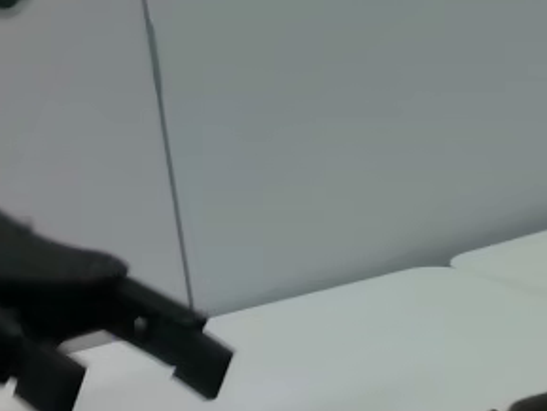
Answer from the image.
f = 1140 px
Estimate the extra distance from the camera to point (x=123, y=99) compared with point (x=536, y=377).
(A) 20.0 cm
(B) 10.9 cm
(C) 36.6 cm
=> (A)
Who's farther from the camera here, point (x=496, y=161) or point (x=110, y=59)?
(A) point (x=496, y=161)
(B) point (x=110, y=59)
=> (A)
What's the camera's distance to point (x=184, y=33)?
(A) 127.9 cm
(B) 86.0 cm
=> (B)
